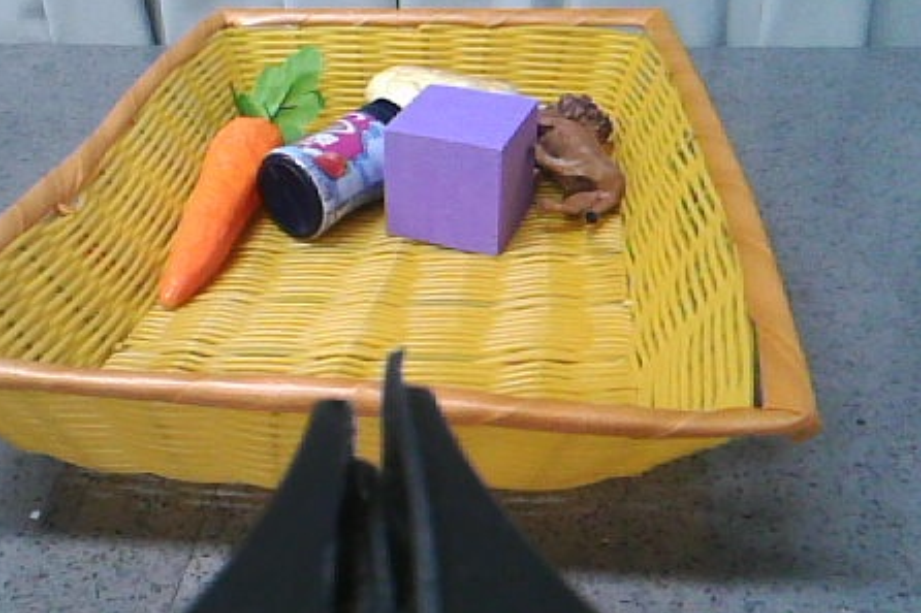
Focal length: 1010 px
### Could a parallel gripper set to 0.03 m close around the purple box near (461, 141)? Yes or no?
No.

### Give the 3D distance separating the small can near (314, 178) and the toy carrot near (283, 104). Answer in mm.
Roughly 94 mm.

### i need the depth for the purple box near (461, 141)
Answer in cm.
Roughly 46.8 cm.

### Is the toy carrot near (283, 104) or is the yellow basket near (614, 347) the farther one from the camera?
The toy carrot.

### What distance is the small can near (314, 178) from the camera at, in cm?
Roughly 49.0 cm.

